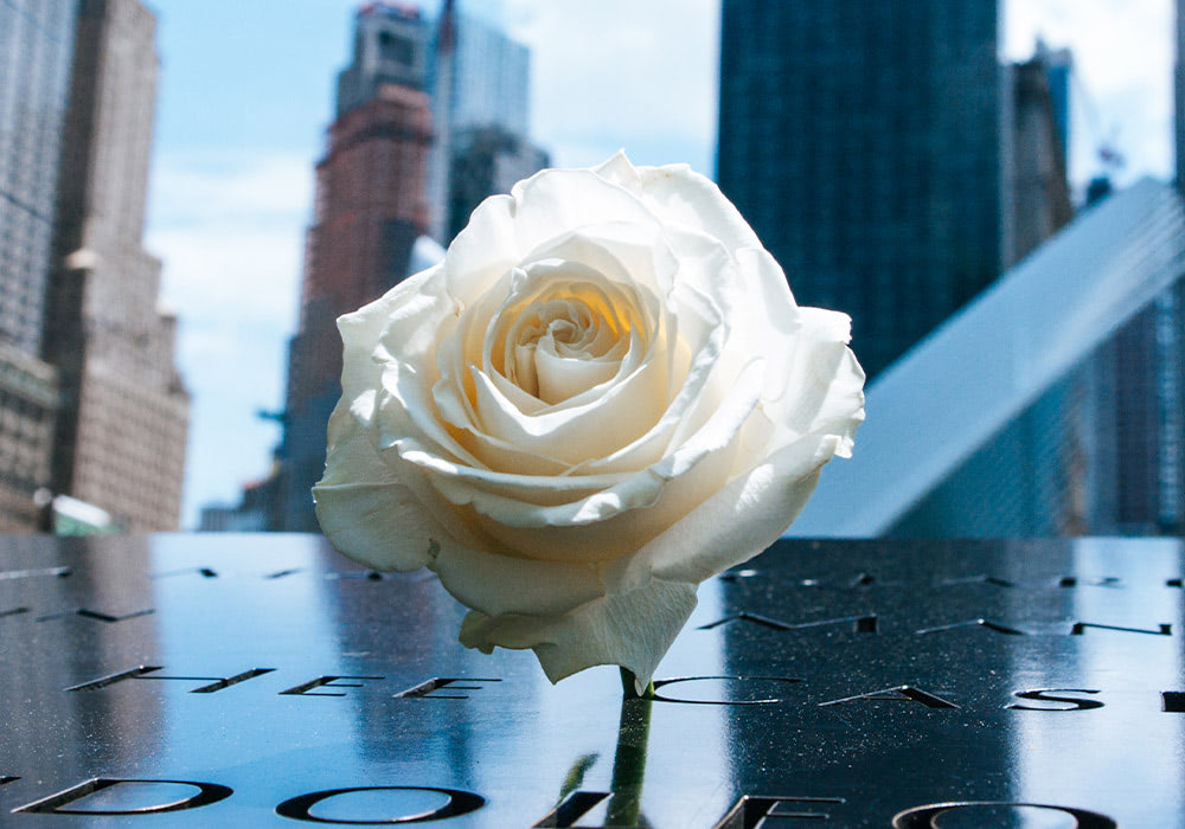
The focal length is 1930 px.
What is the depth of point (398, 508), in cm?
34.1
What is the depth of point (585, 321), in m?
0.341
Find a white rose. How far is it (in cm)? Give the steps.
Position in the image: (584, 415)
Endpoints: (352, 557), (783, 287)
Size in the image = sqrt((783 - 352)**2 + (557 - 287)**2) = 509 px
Actual size ~ 8.7 cm
Distance from the camera = focal length * actual size / size in the image = 1930 * 8.7 / 509 = 33.0 cm
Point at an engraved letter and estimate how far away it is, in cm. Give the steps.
Position in the image: (110, 782)
Endpoints: (13, 810), (231, 794)
Size in the image = sqrt((231 - 13)**2 + (810 - 794)**2) = 219 px
Actual size ~ 3.6 cm
Distance from the camera = focal length * actual size / size in the image = 1930 * 3.6 / 219 = 31.7 cm
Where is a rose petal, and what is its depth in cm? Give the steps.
Position in the image: (731, 520)
Endpoints: (610, 589), (840, 444)
Size in the image = sqrt((840 - 610)**2 + (589 - 444)**2) = 272 px
Actual size ~ 4.5 cm
Distance from the camera = focal length * actual size / size in the image = 1930 * 4.5 / 272 = 31.9 cm
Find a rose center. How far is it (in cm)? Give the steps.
Position in the image: (564, 345)
Endpoints: (507, 374), (619, 319)
Size in the image = sqrt((619 - 507)**2 + (374 - 319)**2) = 125 px
Actual size ~ 2.2 cm
Distance from the camera = focal length * actual size / size in the image = 1930 * 2.2 / 125 = 34.0 cm
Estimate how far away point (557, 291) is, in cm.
34.2
